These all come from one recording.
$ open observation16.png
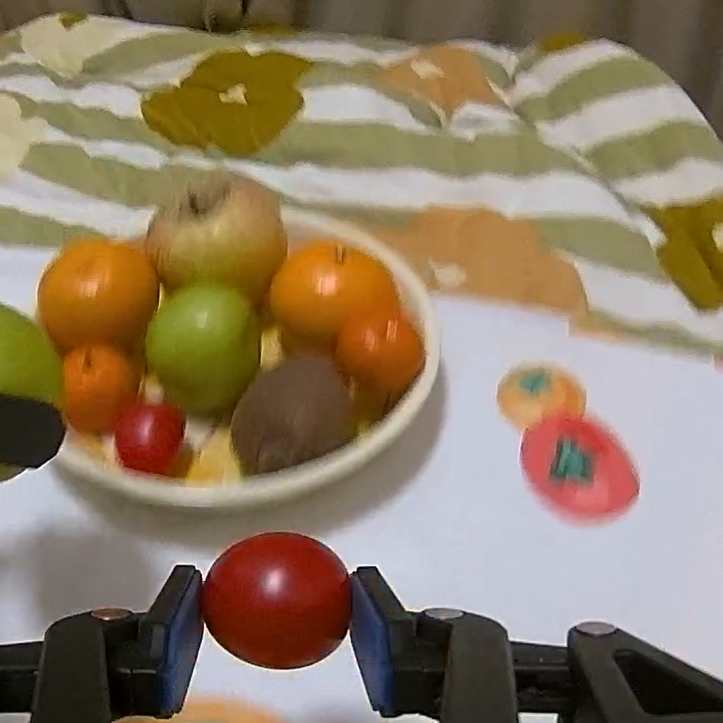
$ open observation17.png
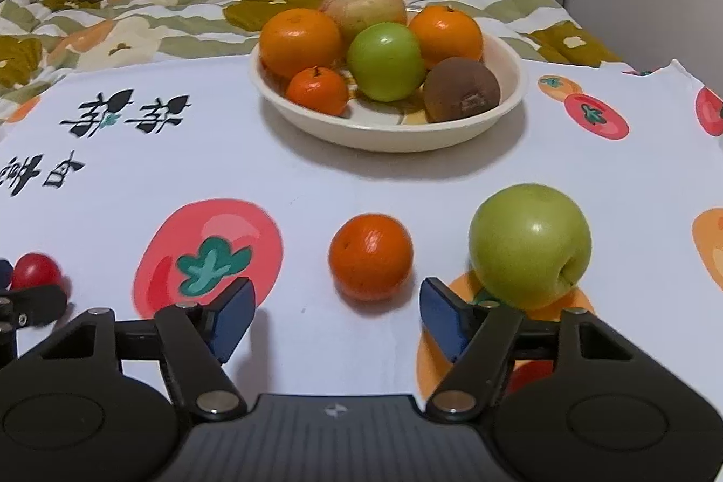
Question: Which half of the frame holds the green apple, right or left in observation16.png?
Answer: Left

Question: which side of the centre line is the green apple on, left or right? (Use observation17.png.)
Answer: Right

